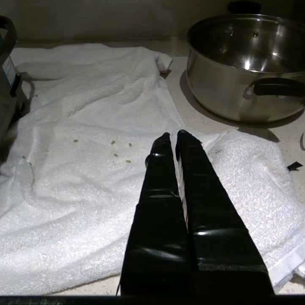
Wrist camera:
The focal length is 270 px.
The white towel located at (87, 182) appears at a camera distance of 384 mm.
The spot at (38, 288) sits 286 mm from the camera.
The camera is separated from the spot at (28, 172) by 388 mm.
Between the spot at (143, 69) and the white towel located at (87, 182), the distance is 298 mm.
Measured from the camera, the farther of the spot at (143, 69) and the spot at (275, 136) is the spot at (143, 69).
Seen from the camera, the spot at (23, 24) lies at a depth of 655 mm.
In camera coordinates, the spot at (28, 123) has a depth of 464 mm.
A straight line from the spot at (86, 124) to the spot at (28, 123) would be 97 mm long.
